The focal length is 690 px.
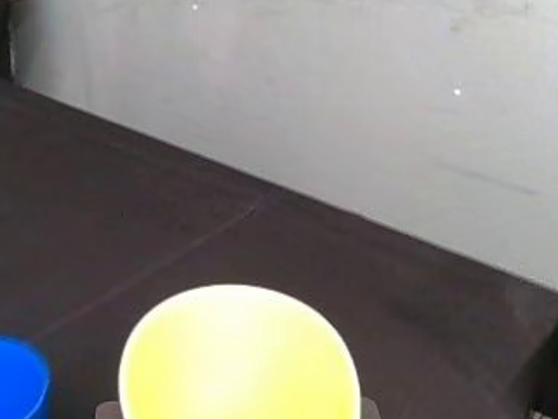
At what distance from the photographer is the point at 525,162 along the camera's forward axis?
0.772 metres

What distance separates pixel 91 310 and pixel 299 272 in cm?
15.7

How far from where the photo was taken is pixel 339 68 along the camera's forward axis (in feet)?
2.868

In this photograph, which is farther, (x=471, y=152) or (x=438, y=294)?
(x=471, y=152)

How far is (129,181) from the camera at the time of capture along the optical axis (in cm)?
61.9

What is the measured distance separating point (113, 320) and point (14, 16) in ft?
3.335

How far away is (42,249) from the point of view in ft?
1.660

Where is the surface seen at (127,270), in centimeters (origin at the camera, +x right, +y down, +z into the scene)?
(-11.1, 4.5, 49.4)

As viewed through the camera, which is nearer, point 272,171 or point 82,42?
point 272,171

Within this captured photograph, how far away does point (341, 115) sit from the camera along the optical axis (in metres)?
0.893

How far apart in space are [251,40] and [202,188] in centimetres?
38.7

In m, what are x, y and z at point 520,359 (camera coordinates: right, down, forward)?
(0.149, 0.094, 0.447)

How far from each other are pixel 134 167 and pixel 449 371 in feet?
1.156

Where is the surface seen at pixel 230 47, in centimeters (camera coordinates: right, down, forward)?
(-7.0, -22.8, 96.8)

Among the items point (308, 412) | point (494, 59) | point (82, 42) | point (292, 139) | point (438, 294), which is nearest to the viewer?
point (308, 412)

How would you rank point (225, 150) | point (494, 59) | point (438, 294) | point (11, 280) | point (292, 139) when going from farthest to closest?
1. point (225, 150)
2. point (292, 139)
3. point (494, 59)
4. point (438, 294)
5. point (11, 280)

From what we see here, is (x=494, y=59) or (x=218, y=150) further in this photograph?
(x=218, y=150)

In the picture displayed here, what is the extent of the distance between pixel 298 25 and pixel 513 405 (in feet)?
1.989

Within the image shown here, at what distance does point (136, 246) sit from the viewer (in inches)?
20.65

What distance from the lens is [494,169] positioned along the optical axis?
79.6 cm

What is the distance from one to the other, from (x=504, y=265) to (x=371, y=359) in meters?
0.441

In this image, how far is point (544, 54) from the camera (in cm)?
72.8

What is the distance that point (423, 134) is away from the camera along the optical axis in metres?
0.835
